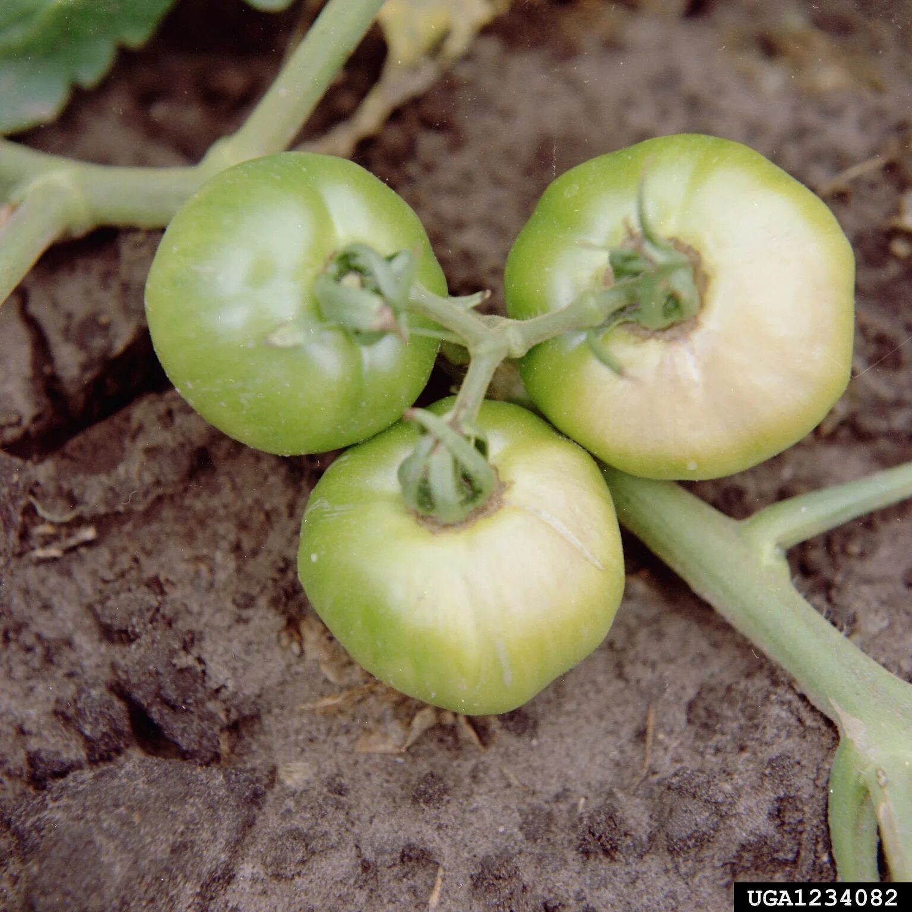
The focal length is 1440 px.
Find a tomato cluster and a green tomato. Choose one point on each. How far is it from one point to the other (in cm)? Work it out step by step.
Tomato cluster: pixel (578, 377), depth ≈ 27.2 cm
Green tomato: pixel (735, 326), depth ≈ 26.2 cm
Gap in the image plane ≈ 2.9 cm
Depth gap = 27.2 − 26.2 = 1.0 cm
Distance = √(gap in the image plane² + depth gap²) = √(2.9² + 1.0²) = 3.1 cm
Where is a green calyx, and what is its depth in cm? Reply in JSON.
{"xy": [648, 284], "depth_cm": 25.1}
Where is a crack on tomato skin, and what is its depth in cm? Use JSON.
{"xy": [561, 532], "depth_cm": 26.1}
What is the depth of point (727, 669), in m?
0.309
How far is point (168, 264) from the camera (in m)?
0.261
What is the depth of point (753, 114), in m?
0.342
